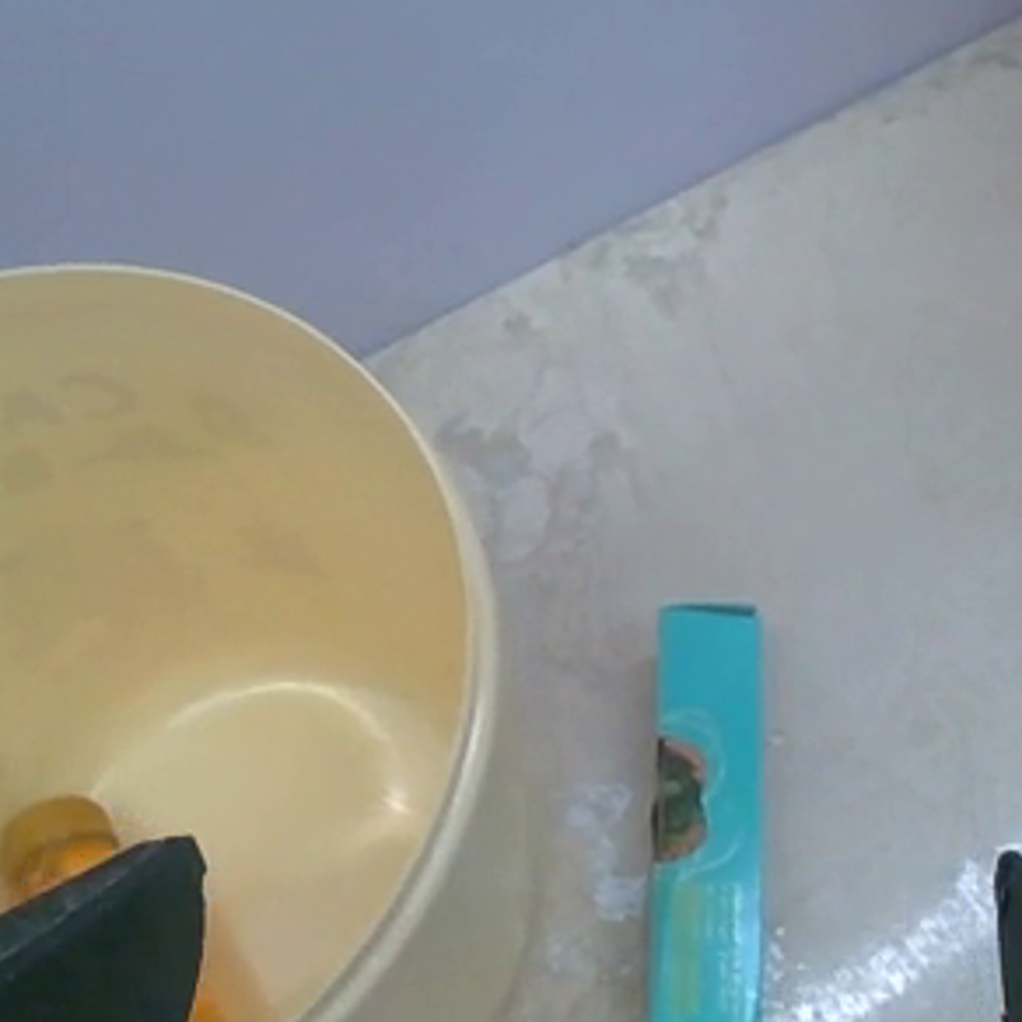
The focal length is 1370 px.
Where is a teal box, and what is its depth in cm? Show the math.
Position in the image: (708, 946)
Opposite edges: (655, 854), (760, 856)
Apparent size = √((760 - 655)² + (856 - 854)²) = 105 px
Physical size ≈ 3.8 cm
Depth = focal length × physical size / apparent size = 1370 × 3.8 / 105 = 49.6 cm
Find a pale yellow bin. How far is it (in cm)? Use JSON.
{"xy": [26, 537], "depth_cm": 45.5}
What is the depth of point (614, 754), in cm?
56.7
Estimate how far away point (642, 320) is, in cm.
65.1
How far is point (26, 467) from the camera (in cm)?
43.0
